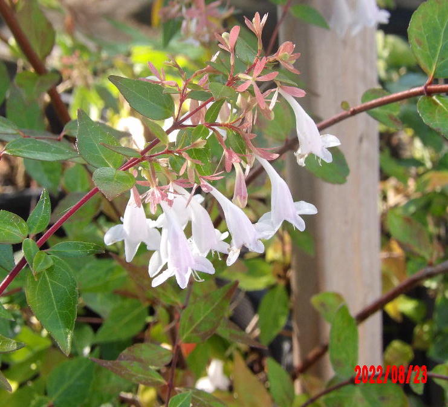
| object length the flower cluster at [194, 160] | 68 millimetres |
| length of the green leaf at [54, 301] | 22 millimetres |
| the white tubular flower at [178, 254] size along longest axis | 20 millimetres |
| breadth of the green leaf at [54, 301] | 11 millimetres |
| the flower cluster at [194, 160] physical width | 45 millimetres |
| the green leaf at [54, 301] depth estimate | 179 millimetres |
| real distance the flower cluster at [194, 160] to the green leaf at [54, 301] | 46 millimetres |
